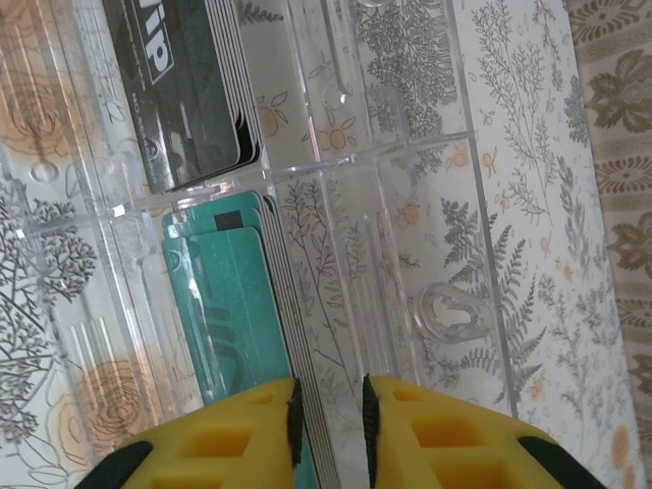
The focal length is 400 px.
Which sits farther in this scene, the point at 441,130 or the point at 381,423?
the point at 441,130

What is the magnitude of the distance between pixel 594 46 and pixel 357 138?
29.5 cm

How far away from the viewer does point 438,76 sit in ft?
0.774

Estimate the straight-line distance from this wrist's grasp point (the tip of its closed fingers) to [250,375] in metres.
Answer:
0.021

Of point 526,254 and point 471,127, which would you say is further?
point 526,254

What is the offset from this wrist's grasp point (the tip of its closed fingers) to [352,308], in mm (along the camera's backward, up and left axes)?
(-104, 4, -11)

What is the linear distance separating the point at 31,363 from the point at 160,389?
4.3cm

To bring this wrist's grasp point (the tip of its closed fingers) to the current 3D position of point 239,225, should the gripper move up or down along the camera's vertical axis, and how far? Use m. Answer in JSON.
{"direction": "up", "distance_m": 0.040}

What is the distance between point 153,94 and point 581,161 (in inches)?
13.64

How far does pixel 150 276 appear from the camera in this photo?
14.7cm

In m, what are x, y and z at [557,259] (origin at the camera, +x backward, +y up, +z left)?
(-0.311, -0.012, -0.180)

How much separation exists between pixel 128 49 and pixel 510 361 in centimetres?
28.1

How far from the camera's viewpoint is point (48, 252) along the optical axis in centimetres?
13.1

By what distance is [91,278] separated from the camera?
0.137 m

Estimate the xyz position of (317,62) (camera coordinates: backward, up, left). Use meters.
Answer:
(-0.189, 0.087, 0.006)

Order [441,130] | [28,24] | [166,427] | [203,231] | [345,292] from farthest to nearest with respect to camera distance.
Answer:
[441,130], [345,292], [28,24], [203,231], [166,427]

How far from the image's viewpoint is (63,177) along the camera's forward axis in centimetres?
13.3

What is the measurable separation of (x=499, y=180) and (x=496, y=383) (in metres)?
0.137

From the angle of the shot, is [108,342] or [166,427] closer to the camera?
[166,427]

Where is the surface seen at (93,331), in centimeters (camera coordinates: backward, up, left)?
(-13.7, -3.0, 8.2)

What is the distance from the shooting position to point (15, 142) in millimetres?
126

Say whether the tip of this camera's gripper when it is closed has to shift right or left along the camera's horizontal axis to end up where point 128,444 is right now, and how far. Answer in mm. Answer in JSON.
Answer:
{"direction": "left", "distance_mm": 33}

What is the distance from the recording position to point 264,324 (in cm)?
9.0

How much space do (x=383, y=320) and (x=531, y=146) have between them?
183 mm

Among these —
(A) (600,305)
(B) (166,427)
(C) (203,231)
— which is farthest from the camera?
(A) (600,305)

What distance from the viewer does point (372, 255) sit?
20.7 centimetres

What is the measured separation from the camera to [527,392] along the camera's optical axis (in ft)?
0.937
